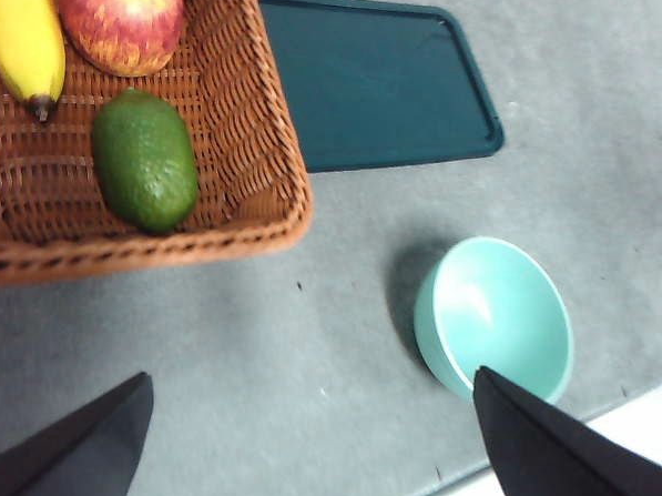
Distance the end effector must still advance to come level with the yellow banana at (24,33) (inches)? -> Approximately 7.5 inches.
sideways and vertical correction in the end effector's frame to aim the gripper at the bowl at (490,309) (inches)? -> Right by 5.6 inches, down by 4.3 inches.
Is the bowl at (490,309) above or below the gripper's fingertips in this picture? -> Above.
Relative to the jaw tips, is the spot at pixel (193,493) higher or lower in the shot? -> Lower.
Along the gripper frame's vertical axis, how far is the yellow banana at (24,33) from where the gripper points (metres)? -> Up by 0.091 metres.
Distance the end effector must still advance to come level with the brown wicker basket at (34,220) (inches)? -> Approximately 6.6 inches.
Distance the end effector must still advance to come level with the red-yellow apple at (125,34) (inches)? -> Approximately 8.2 inches.
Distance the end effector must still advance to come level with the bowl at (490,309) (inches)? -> Approximately 10.6 inches.
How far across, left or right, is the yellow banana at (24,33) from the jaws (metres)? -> Left by 0.156 metres.
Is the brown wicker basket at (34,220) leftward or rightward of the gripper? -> Left.
